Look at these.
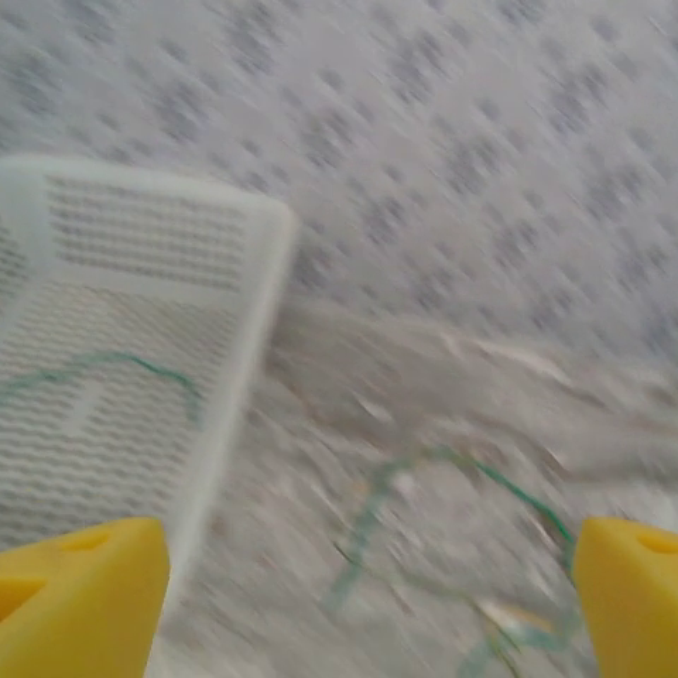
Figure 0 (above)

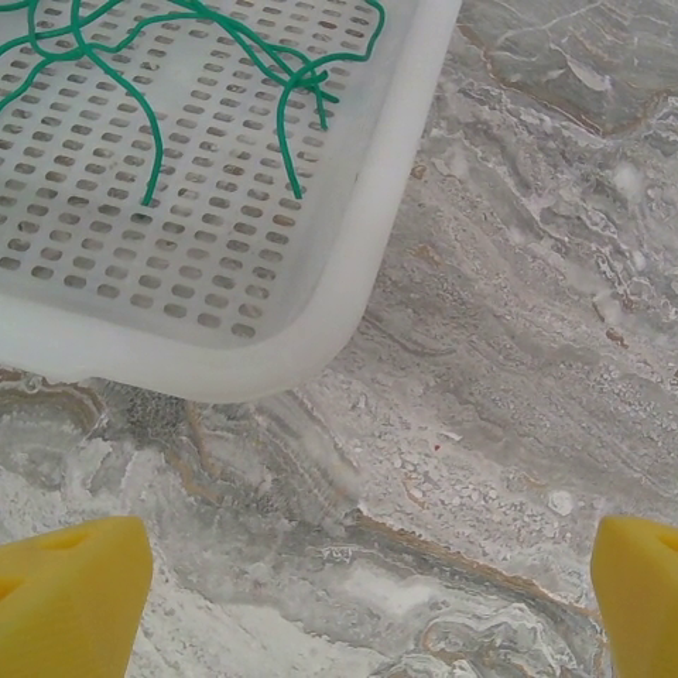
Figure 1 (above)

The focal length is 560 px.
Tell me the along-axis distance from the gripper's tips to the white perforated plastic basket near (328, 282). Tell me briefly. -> 2.8 inches more.
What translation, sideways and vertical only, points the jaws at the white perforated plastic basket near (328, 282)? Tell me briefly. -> The offset is 0.4 inches to the left and 0.8 inches up.
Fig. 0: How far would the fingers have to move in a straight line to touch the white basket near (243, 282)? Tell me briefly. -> approx 16.8 inches
